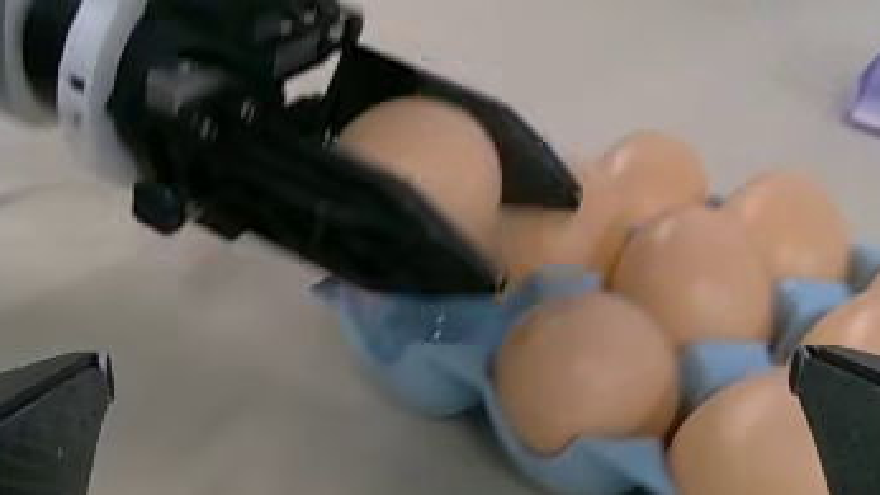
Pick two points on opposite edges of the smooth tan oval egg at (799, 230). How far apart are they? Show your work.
Real size ≈ 3.9 cm
Edge pixels: (758, 176), (836, 279)
Size in the image = √((836 - 758)² + (279 - 176)²) = 129 px
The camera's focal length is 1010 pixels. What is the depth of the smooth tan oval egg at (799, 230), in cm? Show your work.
Depth = focal length · real size / size in the image = 1010 · 3.9 / 129 = 30.5 cm
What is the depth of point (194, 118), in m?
0.23
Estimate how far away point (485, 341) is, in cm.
25.4
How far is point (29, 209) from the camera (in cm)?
34.8
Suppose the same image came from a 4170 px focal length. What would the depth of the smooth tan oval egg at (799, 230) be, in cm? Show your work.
Depth = focal length · real size / size in the image = 4170 · 3.9 / 129 = 126.1 cm
